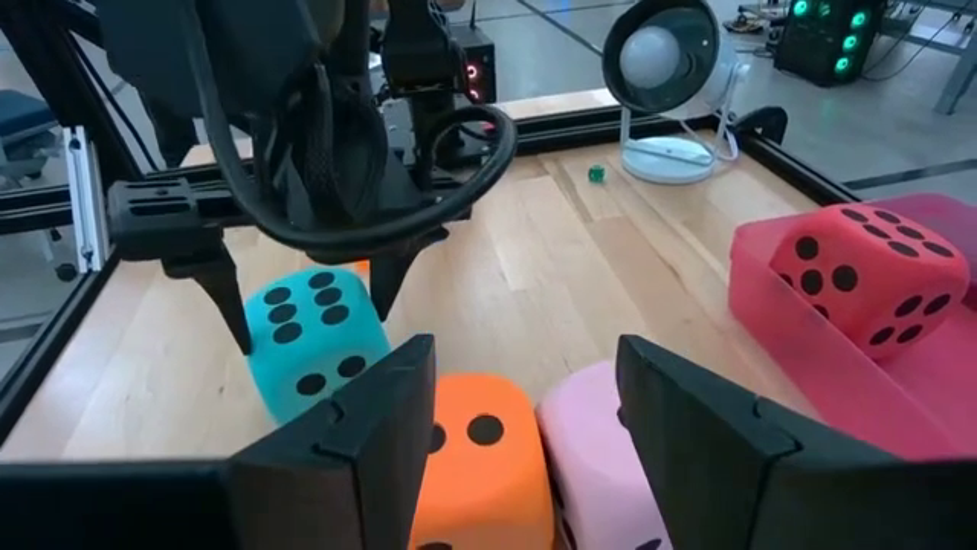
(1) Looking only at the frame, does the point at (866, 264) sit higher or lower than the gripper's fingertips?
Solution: higher
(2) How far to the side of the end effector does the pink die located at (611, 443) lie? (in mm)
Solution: right: 44mm
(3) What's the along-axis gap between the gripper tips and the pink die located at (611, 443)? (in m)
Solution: around 0.082m
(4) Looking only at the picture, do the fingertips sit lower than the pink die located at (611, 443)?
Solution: no
